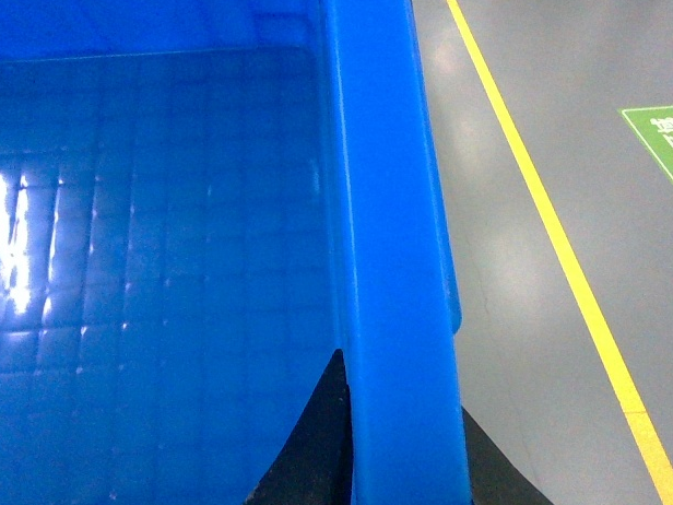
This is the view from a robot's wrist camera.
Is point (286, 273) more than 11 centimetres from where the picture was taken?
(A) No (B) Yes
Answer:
B
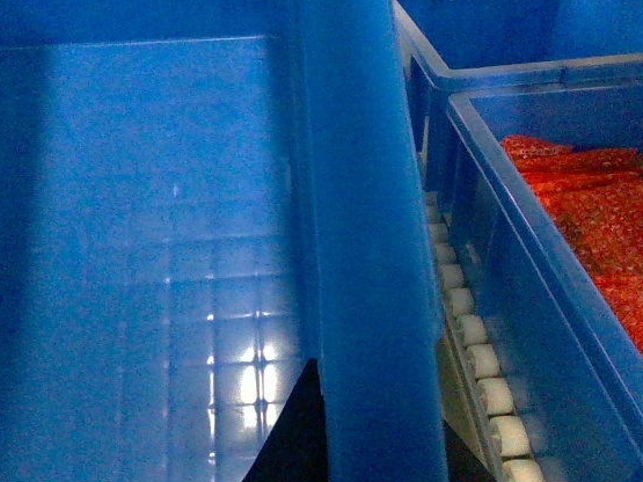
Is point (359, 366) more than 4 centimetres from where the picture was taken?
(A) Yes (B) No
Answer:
A
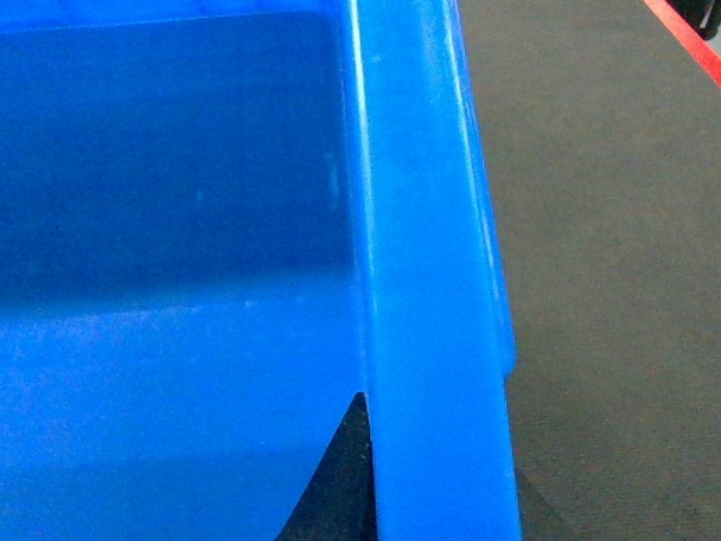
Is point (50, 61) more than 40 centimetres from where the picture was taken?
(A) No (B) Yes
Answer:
A
